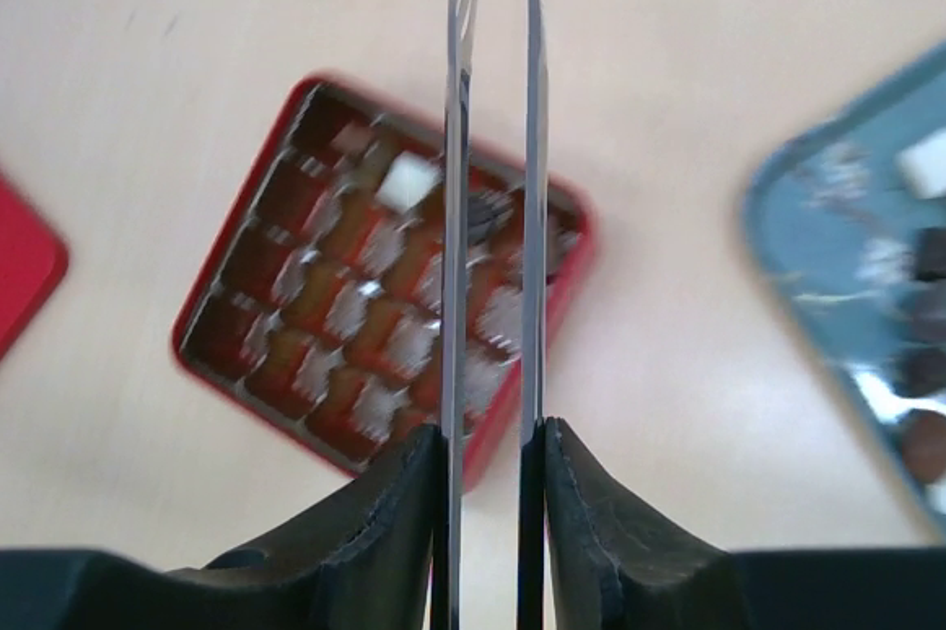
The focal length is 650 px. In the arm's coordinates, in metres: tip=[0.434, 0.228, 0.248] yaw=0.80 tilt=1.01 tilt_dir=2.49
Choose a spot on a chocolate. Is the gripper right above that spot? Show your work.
Chocolate: at (925, 433)
Spot straight below the gripper: (581, 432)
Gap right in the picture ≈ 0.167 m
Gap up in the picture ≈ -0.004 m
Picture right, in the arm's axes = (cos(yaw), sin(yaw)) = (cos(0.80), sin(0.80)) = (0.697, 0.717)
Picture up, in the arm's axes = (-sin(yaw), cos(yaw)) = (-0.717, 0.697)
Move = gap right · picture right + gap up · picture up = 0.167 · (0.697, 0.717) + (-0.004) · (-0.717, 0.697) = (0.119, 0.117) m
New position = tip + move = (0.434, 0.228) + (0.119, 0.117) = (0.553, 0.345) m
Distance to move = √(0.119² + 0.117²) = 0.167 m
Lined up (within 0.02 m)? 0.167 ≥ 0.02, so no
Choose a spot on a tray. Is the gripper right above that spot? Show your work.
Tray: at (310, 315)
Spot straight below the gripper: (581, 432)
Gap right in the picture ≈ -0.151 m
Gap up in the picture ≈ 0.069 m
Picture right, in the arm's axes = (cos(yaw), sin(yaw)) = (cos(0.80), sin(0.80)) = (0.697, 0.717)
Picture up, in the arm's axes = (-sin(yaw), cos(yaw)) = (-0.717, 0.697)
Move = gap right · picture right + gap up · picture up = -0.151 · (0.697, 0.717) + 0.069 · (-0.717, 0.697) = (-0.155, -0.060) m
New position = tip + move = (0.434, 0.228) + (-0.155, -0.060) = (0.279, 0.168) m
Distance to move = √((-0.155)² + (-0.060)²) = 0.166 m
Lined up (within 0.02 m)? 0.166 ≥ 0.02, so no
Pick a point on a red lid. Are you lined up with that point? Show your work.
Red lid: at (28, 254)
Spot straight below the gripper: (581, 432)
Gap right in the picture ≈ -0.367 m
Gap up in the picture ≈ 0.124 m
Picture right, in the arm's axes = (cos(yaw), sin(yaw)) = (cos(0.80), sin(0.80)) = (0.697, 0.717)
Picture up, in the arm's axes = (-sin(yaw), cos(yaw)) = (-0.717, 0.697)
Move = gap right · picture right + gap up · picture up = -0.367 · (0.697, 0.717) + 0.124 · (-0.717, 0.697) = (-0.345, -0.177) m
New position = tip + move = (0.434, 0.228) + (-0.345, -0.177) = (0.089, 0.051) m
Distance to move = √((-0.345)² + (-0.177)²) = 0.388 m
Lined up (within 0.02 m)? 0.388 ≥ 0.02, so no
